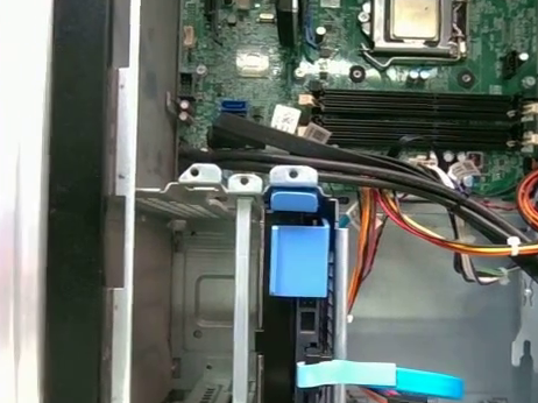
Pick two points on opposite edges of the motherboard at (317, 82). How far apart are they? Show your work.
Actual size: about 24.3 cm
Edges: (181, 82), (537, 82)
Size in the image = 537 - 181 = 356 px
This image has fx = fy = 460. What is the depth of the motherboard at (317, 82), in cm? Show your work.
Distance = focal length * actual size / size in the image = 460 * 24.3 / 356 = 31.4 cm
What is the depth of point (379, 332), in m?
0.327
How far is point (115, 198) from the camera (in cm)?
15.8
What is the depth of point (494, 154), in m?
0.315
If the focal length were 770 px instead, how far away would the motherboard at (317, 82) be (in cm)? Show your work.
Distance = focal length * actual size / size in the image = 770 * 24.3 / 356 = 52.6 cm
